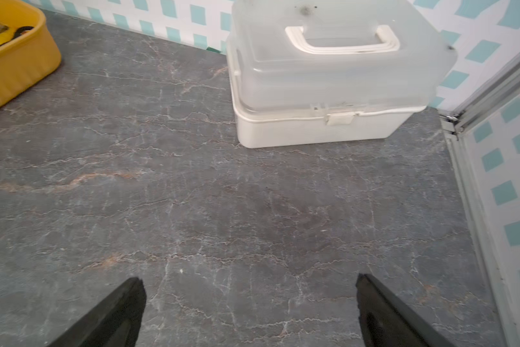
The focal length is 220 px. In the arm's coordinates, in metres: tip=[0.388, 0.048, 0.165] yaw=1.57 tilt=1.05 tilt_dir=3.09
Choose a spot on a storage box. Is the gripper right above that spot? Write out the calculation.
Storage box: at (337, 64)
Going straight down, the gripper lands at: (235, 311)
Error right in the image: about 0.096 m
Error up in the image: about 0.207 m
Image right, in the arm's axes = (cos(yaw), sin(yaw)) = (cos(1.57), sin(1.57)) = (0.001, 1.000)
Image up, in the arm's axes = (-sin(yaw), cos(yaw)) = (-1.000, 0.001)
Move = error right * image right + error up * image up = 0.096 * (0.001, 1.000) + 0.207 * (-1.000, 0.001) = (-0.207, 0.096) m
New position = tip + move = (0.388, 0.048) + (-0.207, 0.096) = (0.181, 0.144) m
Distance to move = sqrt((-0.207)^2 + 0.096^2) = 0.228 m
Lined up (within 0.02 m)? 0.228 >= 0.02, so no
